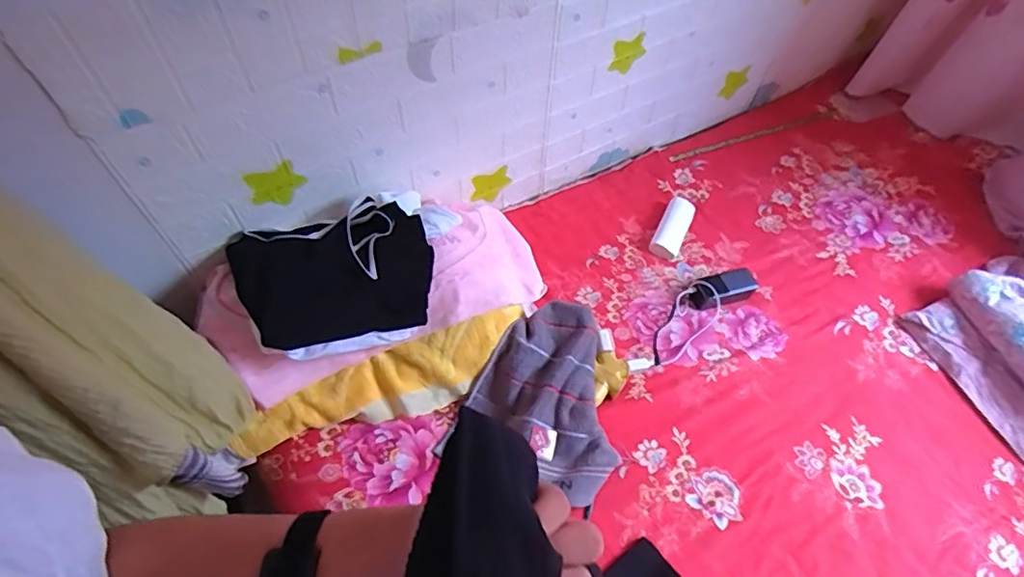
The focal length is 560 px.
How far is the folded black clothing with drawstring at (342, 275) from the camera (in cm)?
92.6
